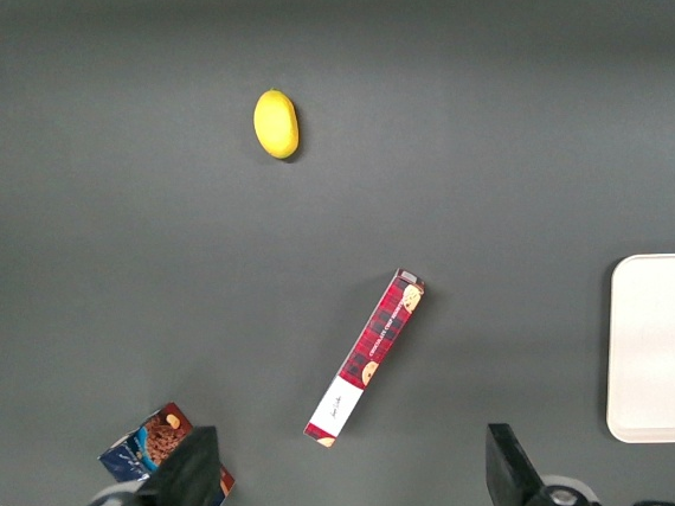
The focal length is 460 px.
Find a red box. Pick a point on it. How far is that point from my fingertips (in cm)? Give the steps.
Where the fingertips would meet: pixel (348, 426), depth ≈ 16.3 cm
Red box: pixel (367, 356), depth ≈ 56.3 cm
Ahead = object depth - fingertip depth = 56.3 - 16.3 = 40.0 cm
Right of the fingertips ≈ -0.6 cm
Down from the fingertips ≈ 4.2 cm
Straight-line distance = √(ahead² + right² + down²) = √(40.0² + (-0.6)² + 4.2²) = 40.2 cm
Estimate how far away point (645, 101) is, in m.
0.58
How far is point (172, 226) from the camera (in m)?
0.63
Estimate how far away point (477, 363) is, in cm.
64.5
